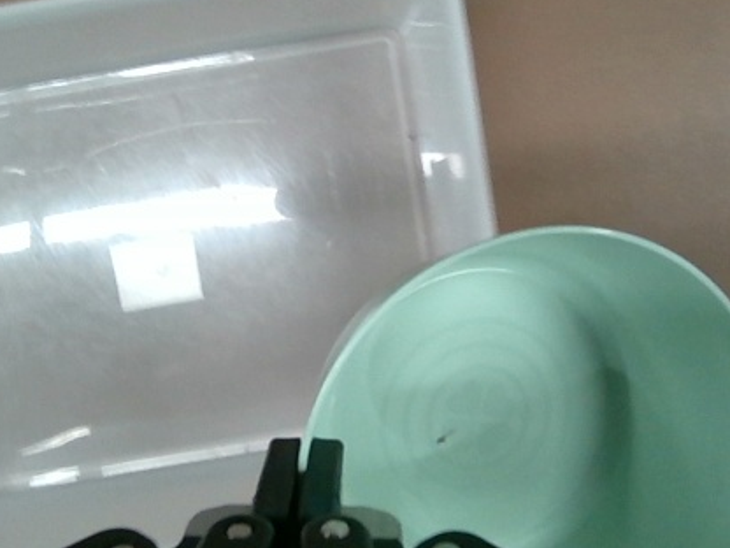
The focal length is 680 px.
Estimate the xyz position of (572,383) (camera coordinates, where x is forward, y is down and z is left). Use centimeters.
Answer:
(21.4, 3.4, -6.4)

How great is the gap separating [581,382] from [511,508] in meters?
0.046

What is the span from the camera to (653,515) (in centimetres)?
19.4

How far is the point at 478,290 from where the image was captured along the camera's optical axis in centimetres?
20.6

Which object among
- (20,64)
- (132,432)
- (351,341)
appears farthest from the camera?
(132,432)

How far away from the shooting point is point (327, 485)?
13.9 centimetres

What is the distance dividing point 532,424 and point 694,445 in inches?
1.83

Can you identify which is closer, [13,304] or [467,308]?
[467,308]

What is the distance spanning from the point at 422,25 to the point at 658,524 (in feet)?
0.773

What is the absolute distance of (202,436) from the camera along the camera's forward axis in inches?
14.97

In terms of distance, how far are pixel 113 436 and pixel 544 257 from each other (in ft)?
0.931

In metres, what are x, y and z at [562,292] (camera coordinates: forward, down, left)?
(0.206, 0.005, -0.059)

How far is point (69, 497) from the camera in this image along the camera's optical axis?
0.369 m

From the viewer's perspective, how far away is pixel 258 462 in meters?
0.379

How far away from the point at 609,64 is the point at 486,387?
0.780 ft

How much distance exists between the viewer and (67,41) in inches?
12.02

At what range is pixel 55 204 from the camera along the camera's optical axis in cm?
36.2

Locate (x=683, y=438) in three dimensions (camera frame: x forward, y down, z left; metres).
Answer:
(0.192, 0.045, -0.088)

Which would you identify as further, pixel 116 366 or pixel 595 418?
pixel 116 366

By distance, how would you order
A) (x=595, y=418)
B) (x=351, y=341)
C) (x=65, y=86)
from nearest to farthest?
1. (x=351, y=341)
2. (x=595, y=418)
3. (x=65, y=86)

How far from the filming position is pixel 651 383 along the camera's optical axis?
0.200 meters

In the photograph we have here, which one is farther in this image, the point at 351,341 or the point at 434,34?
the point at 434,34

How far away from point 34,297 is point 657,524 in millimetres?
320
